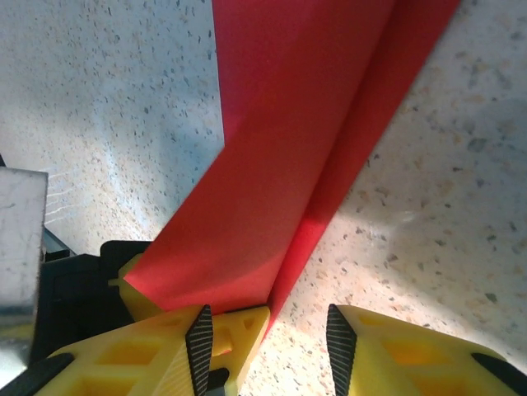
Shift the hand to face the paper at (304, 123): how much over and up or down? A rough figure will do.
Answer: 1 centimetre right, 5 centimetres up
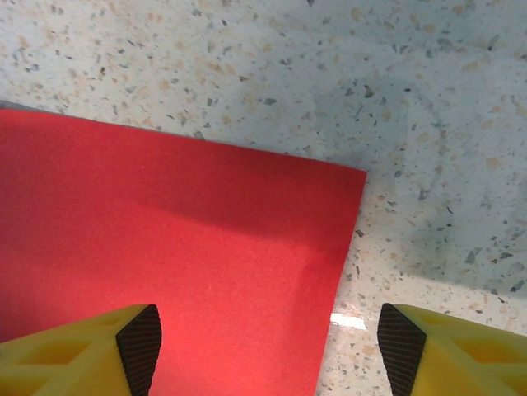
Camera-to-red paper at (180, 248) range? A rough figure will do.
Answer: 13 centimetres
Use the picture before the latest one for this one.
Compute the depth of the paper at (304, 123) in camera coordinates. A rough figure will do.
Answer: 9 centimetres
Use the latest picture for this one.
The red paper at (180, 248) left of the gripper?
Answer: yes
